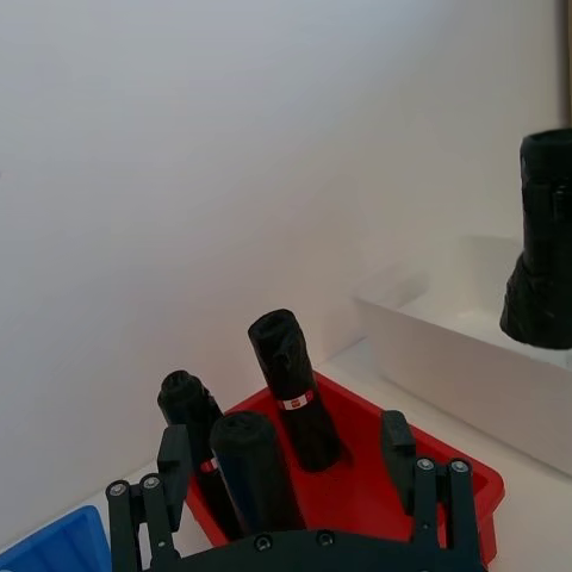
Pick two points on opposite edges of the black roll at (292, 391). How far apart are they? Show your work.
True span ≈ 3.9 cm
Endpoints: (276, 398), (316, 383)
Span in pixels = √((316 − 276)² + (398 − 383)²) = 43 px
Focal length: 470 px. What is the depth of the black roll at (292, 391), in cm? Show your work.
Distance = focal length × true span / span in pixels = 470 × 3.9 / 43 = 42.6 cm
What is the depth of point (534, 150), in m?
0.300
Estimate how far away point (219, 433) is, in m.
0.283
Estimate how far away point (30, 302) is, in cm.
44.9
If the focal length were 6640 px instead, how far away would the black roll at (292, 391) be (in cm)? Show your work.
Distance = focal length × true span / span in pixels = 6640 × 3.9 / 43 = 602.2 cm
